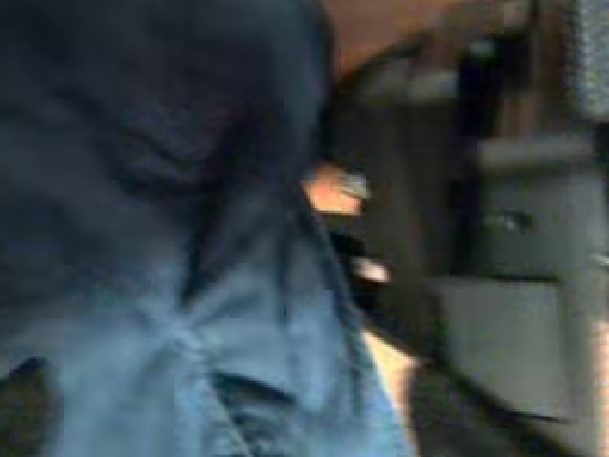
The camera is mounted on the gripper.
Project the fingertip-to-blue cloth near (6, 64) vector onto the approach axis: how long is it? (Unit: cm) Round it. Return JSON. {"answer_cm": 7}
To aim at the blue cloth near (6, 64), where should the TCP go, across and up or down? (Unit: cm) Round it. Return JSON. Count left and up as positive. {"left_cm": 6, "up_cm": 4}
